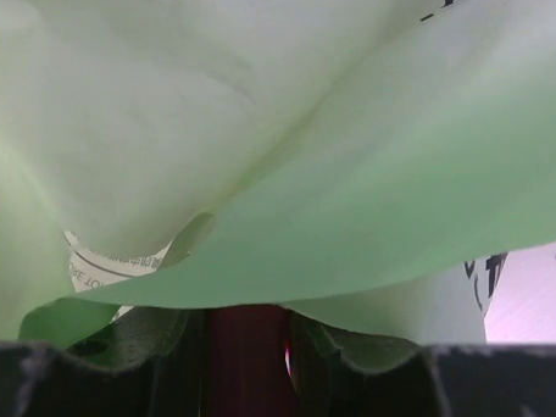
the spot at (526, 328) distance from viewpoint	296 millimetres
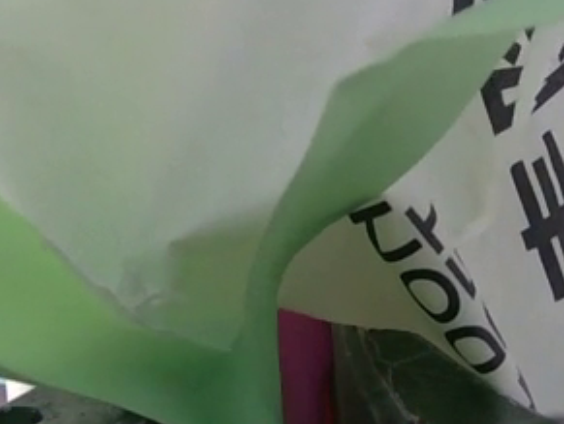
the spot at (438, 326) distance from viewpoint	105 millimetres
